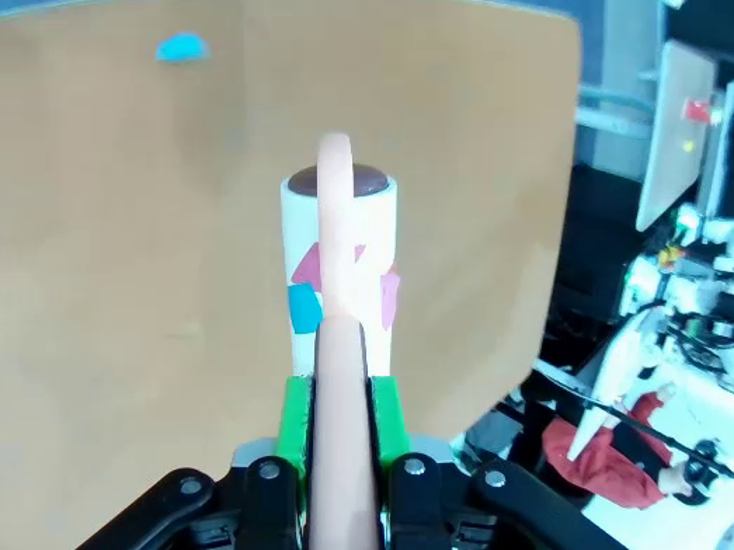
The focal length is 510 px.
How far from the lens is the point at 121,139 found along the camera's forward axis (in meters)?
0.257

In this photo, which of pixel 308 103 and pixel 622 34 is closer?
pixel 308 103

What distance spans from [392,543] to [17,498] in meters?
0.321

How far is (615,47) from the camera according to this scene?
281.7 centimetres

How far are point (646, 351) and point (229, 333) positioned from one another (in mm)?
2190

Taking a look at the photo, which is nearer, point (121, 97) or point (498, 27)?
point (121, 97)

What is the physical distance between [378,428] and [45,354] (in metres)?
0.238

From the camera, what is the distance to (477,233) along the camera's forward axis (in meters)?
0.576

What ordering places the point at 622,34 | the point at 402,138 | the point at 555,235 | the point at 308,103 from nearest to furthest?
1. the point at 308,103
2. the point at 402,138
3. the point at 555,235
4. the point at 622,34

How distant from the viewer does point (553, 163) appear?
0.670m

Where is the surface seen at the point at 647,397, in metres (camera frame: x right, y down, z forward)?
(1.444, 0.625, 2.290)

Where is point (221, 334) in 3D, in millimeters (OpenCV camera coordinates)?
(-106, 44, 358)

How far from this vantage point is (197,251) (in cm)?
32.0

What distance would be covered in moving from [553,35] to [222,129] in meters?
0.472

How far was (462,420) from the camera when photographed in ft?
2.419

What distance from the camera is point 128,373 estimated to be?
0.310 meters

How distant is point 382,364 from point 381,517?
98mm

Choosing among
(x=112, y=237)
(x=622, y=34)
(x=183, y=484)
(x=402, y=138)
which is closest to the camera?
(x=183, y=484)

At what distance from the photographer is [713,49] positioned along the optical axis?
324.0cm

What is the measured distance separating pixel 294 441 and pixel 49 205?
0.690 feet

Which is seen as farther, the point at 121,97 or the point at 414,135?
the point at 414,135

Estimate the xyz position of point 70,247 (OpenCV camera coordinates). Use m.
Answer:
(-0.168, -0.015, 0.255)

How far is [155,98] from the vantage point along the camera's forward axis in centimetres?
26.3
